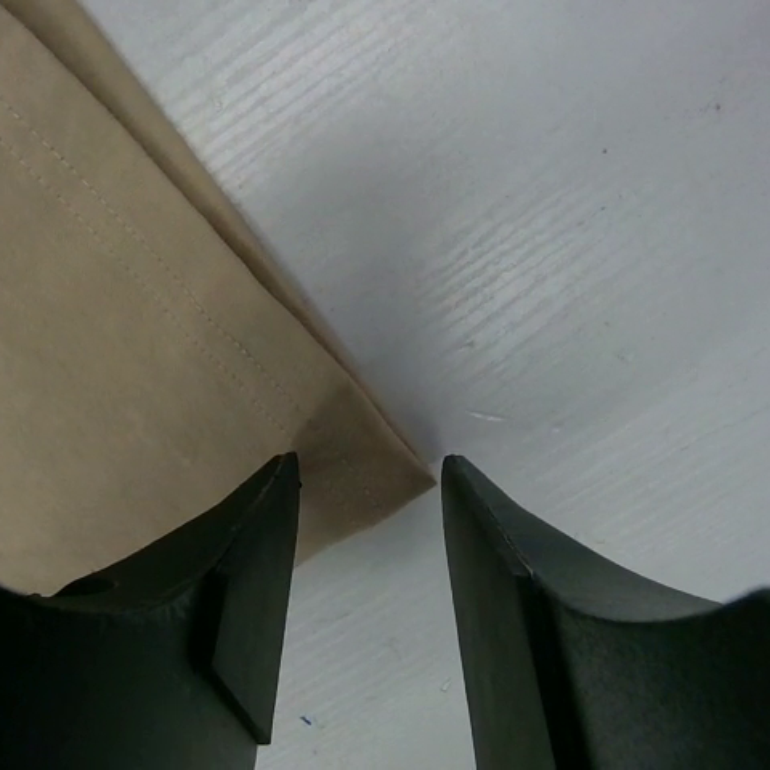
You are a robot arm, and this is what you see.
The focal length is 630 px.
Q1. Estimate the camera's range to the tan cloth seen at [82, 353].
A1. Depth: 14.3 cm.

Q2. In this picture, the tan cloth is left of the gripper or right?
A2. Pretty sure it's left.

